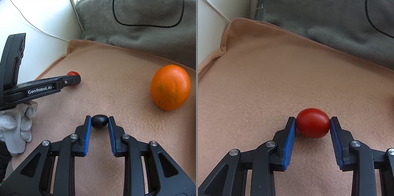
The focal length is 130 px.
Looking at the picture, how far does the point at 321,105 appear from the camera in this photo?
156mm

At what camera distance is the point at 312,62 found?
20.0cm

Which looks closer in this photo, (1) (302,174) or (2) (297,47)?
(1) (302,174)

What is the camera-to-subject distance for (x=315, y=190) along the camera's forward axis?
0.094 meters

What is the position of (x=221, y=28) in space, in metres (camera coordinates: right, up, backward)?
(-0.130, 0.110, -0.158)

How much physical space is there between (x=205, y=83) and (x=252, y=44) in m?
0.104

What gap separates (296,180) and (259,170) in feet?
0.186

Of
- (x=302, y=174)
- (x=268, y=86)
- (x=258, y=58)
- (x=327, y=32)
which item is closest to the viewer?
(x=302, y=174)

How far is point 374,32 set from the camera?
17.6 centimetres

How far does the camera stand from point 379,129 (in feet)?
0.474

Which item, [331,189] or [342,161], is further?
[331,189]

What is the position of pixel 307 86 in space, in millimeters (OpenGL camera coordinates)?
(15, 15, -169)

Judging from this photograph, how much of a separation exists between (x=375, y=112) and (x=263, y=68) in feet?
0.593

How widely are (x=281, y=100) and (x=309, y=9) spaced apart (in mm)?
173

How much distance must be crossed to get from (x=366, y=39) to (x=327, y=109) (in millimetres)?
161

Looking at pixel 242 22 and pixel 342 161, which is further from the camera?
pixel 242 22

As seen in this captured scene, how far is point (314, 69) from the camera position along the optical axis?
0.629 feet

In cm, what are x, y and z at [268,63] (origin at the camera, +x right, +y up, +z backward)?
(-4.3, 5.2, -18.3)

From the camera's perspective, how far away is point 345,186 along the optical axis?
0.097 meters

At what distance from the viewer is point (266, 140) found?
11.9 centimetres

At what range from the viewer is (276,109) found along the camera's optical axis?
142mm

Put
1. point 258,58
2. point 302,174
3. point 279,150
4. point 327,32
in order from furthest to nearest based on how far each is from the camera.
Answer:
point 327,32
point 258,58
point 302,174
point 279,150

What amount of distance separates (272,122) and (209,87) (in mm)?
99
